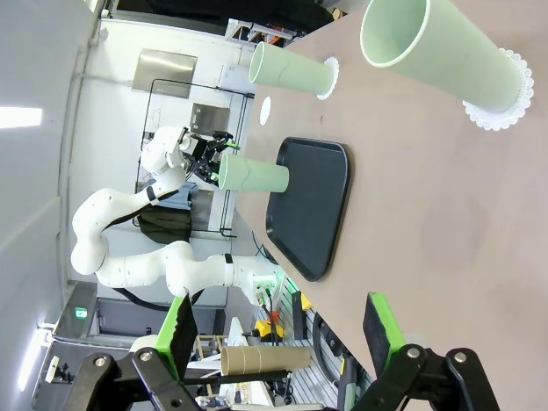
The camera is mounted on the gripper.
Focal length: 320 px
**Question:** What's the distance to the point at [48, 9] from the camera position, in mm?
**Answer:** Approx. 1957 mm.

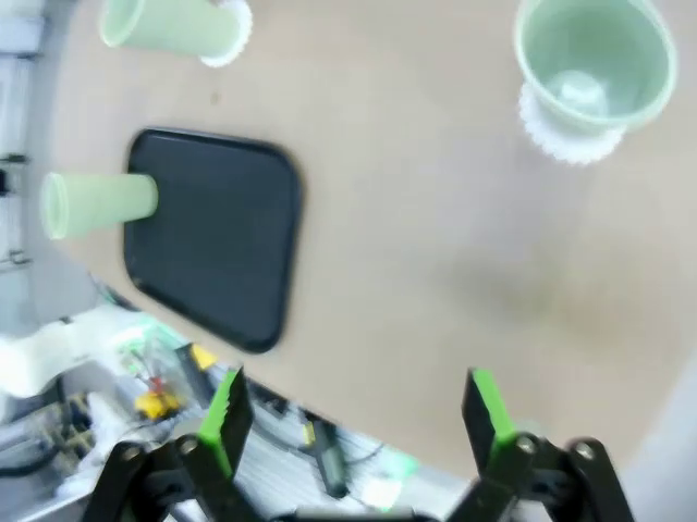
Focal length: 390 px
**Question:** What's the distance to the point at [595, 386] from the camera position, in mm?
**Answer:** Approx. 318 mm.

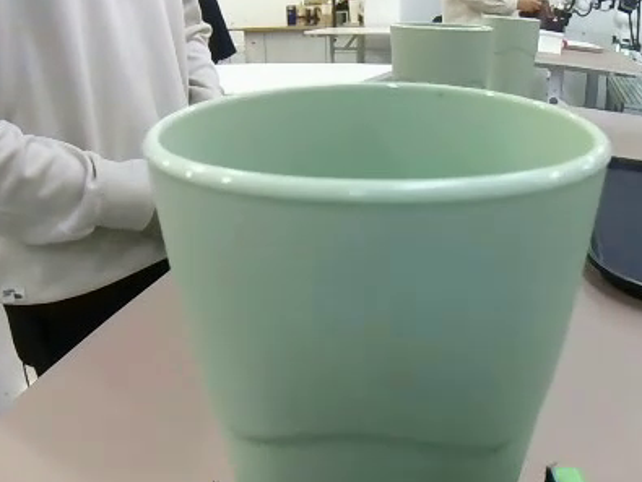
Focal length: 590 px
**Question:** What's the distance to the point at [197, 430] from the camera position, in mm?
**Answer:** Approx. 263 mm.

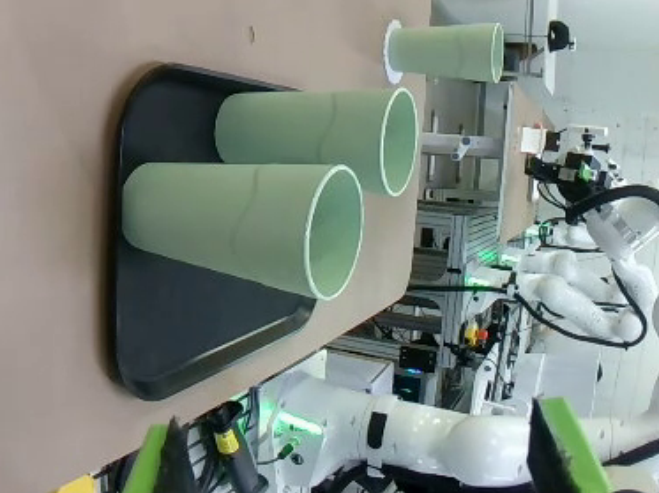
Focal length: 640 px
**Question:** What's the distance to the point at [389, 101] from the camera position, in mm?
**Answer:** Approx. 463 mm.

